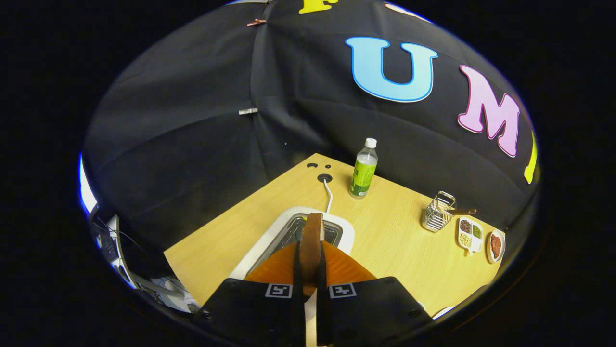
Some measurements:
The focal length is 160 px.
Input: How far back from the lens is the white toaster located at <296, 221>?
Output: ~0.241 m.
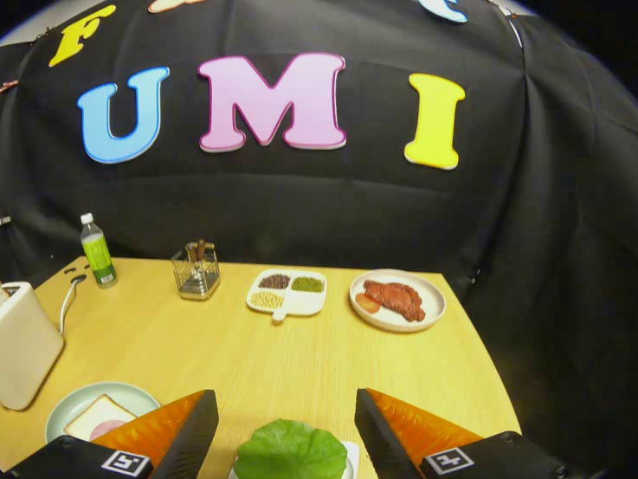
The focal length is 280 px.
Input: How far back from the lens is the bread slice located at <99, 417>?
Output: ~0.207 m.
